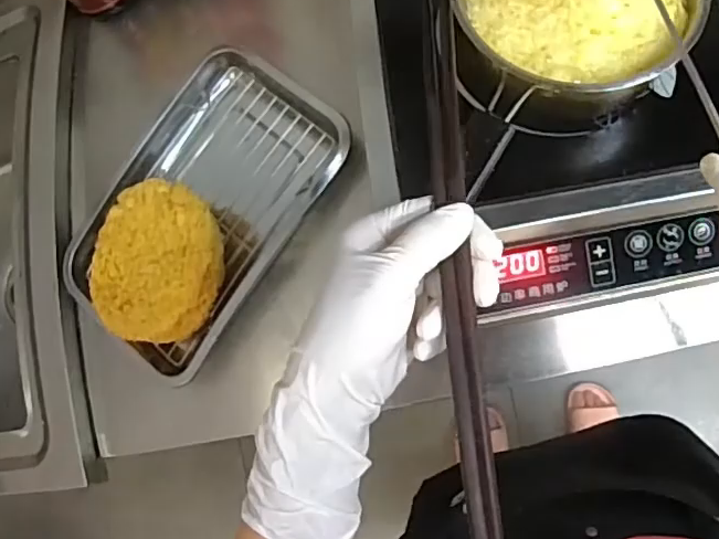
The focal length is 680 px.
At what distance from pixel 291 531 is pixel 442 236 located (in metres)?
0.166

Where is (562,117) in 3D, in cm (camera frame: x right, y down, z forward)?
(14.6, -11.4, 47.6)

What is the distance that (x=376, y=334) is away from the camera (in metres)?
0.310

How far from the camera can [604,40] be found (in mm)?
443

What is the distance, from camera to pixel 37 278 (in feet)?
2.286

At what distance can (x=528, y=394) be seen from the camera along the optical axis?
130.7 centimetres

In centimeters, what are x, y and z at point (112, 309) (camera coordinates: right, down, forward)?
(-24.1, 3.5, 62.2)

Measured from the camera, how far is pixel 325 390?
31.3cm

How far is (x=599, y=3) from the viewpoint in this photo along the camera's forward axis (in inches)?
17.60

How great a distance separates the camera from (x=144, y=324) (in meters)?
0.614

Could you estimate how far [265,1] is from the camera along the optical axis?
0.826m

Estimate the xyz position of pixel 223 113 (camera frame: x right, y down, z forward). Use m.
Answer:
(-0.150, -0.160, 0.695)

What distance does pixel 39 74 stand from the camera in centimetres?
74.9

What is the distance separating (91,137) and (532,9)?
785 millimetres
